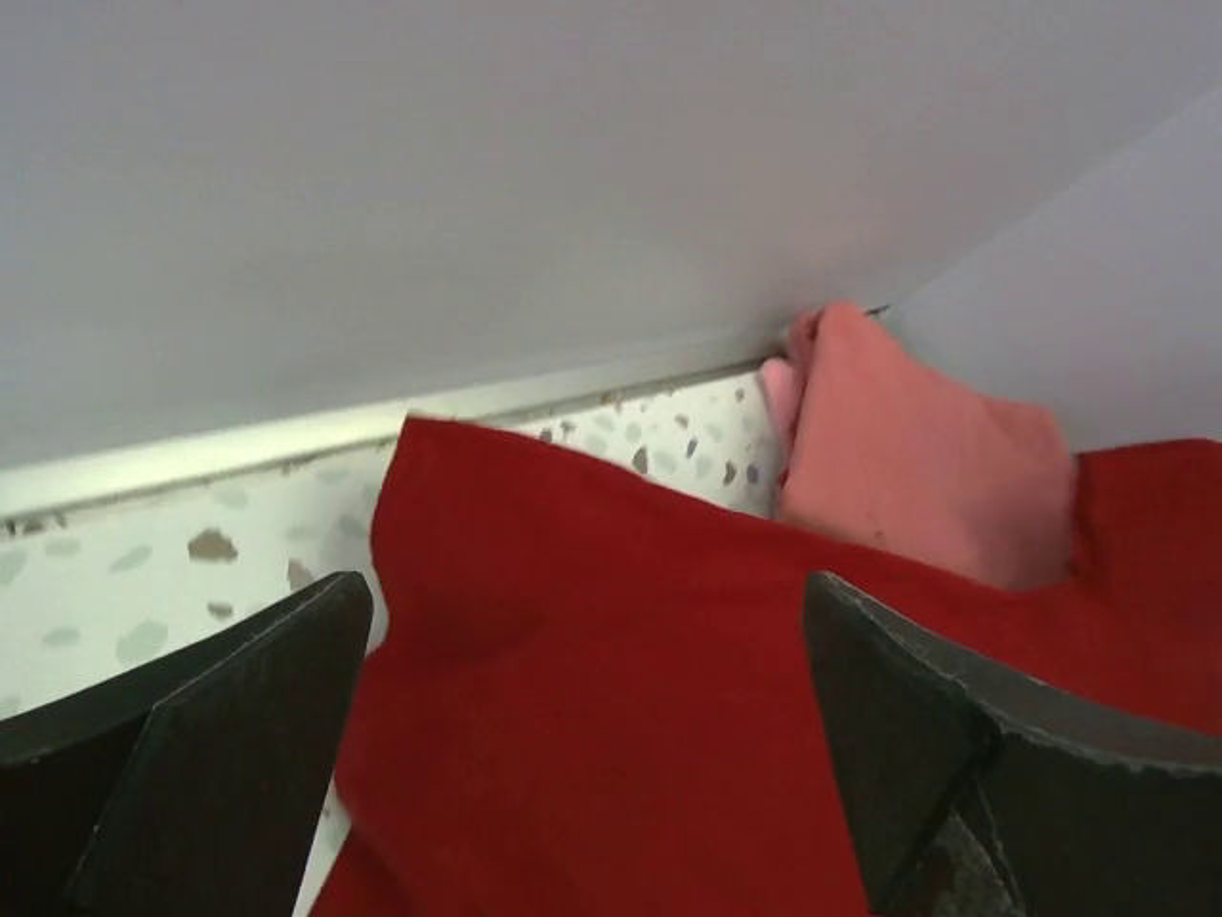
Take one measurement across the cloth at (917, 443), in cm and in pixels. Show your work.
Real size ≈ 24.4 cm
Opposite edges: (766, 398), (1071, 489)
Size in pixels = √((1071 − 766)² + (489 − 398)²) = 318 px
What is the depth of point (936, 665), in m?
0.095
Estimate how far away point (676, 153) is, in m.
0.306
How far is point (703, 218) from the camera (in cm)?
37.5
